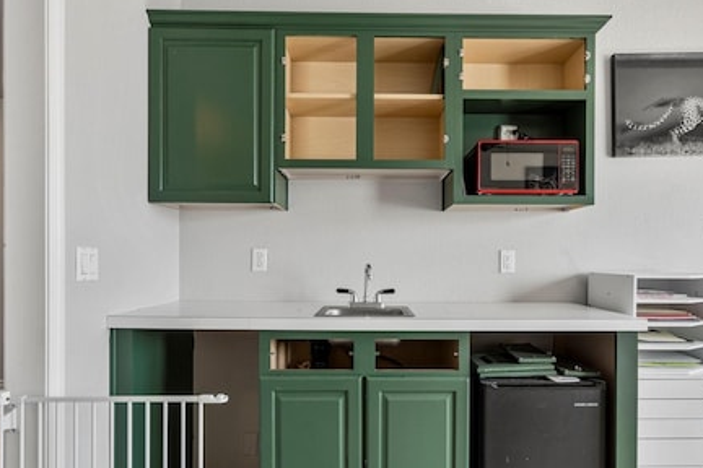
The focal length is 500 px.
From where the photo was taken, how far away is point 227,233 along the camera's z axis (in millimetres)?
2644

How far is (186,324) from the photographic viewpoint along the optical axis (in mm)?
1885

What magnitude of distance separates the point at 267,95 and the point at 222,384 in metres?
1.47

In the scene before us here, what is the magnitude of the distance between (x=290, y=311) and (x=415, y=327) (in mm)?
589

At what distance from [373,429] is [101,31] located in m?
1.79

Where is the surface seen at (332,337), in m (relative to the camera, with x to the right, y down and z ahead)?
(-0.07, 0.40, 1.91)

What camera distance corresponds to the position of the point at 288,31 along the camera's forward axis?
229cm

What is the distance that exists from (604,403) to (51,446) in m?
1.92

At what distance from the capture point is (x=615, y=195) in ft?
8.47

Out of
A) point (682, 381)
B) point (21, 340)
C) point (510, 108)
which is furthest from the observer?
point (510, 108)

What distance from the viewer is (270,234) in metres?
2.63

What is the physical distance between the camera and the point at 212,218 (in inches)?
104

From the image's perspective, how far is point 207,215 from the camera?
2650 mm

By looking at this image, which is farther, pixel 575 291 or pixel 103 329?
pixel 575 291

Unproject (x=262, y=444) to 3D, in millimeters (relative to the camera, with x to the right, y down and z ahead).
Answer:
(-338, 812, 1910)

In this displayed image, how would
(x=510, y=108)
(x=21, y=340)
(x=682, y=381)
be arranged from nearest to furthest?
(x=21, y=340) < (x=682, y=381) < (x=510, y=108)

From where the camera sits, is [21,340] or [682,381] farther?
[682,381]

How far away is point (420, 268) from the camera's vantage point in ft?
8.53

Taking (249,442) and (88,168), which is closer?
(88,168)

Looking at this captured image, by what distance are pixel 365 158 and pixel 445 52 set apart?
1.93 ft

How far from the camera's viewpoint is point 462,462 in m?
1.88

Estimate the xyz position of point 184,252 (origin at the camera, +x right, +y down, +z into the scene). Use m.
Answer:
(-0.86, 0.10, 2.64)

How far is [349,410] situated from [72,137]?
1.36 metres
